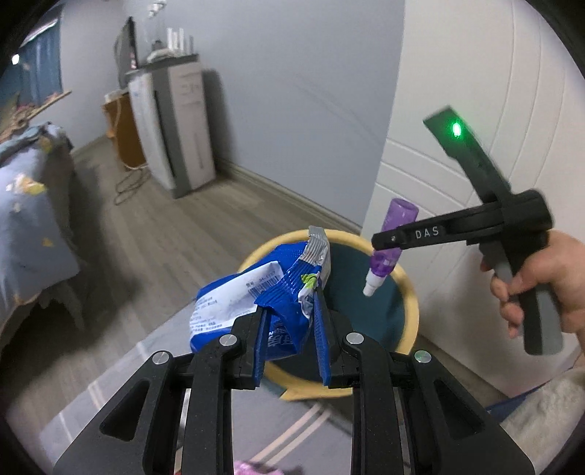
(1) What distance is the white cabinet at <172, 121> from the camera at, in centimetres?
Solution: About 67.7 centimetres from the camera.
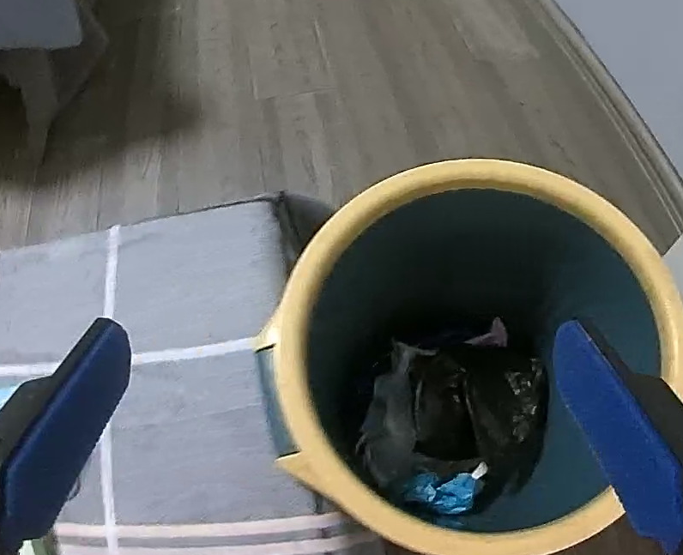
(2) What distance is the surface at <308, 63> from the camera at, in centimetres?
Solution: About 78.2 centimetres from the camera.
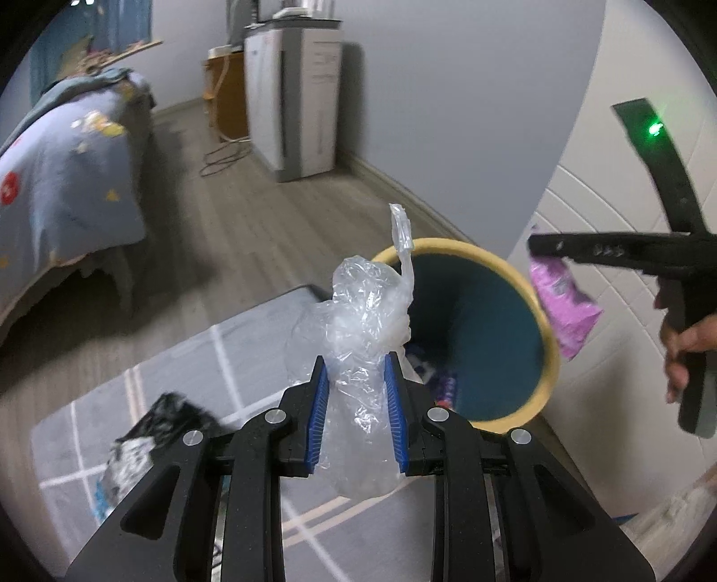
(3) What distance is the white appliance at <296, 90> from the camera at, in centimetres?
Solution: About 66.8 centimetres from the camera.
